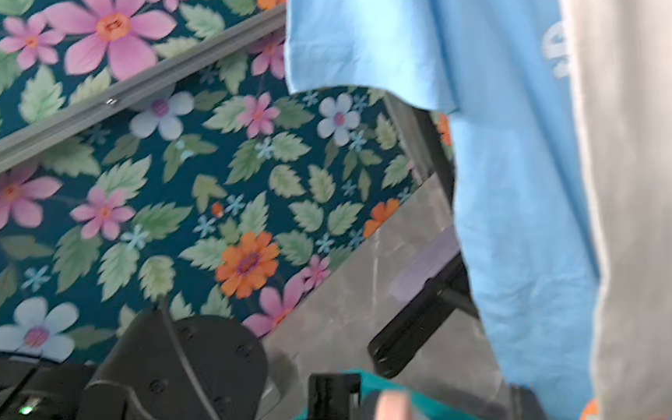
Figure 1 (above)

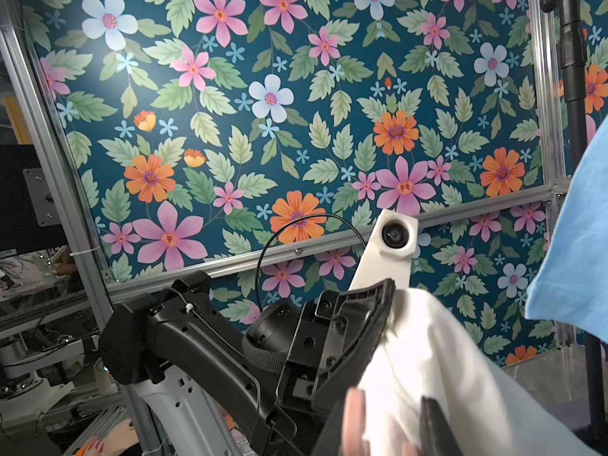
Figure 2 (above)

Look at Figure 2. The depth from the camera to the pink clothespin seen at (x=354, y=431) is 2.8 in.
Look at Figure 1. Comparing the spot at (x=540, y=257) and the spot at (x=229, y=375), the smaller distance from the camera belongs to the spot at (x=229, y=375).
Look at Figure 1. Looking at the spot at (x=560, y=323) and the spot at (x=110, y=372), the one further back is the spot at (x=560, y=323).
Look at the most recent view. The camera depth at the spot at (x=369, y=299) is 6.4 in.
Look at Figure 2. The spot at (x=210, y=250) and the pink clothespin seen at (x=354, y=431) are 27.4 in apart.
